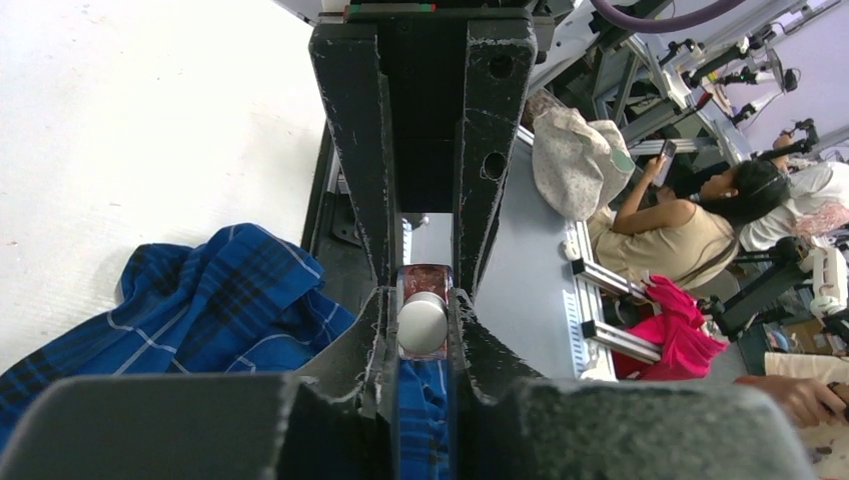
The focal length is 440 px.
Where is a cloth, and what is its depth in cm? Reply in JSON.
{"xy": [670, 330], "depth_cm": 86.0}
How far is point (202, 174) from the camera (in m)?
0.43
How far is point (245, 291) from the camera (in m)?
0.35
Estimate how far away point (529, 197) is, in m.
0.82
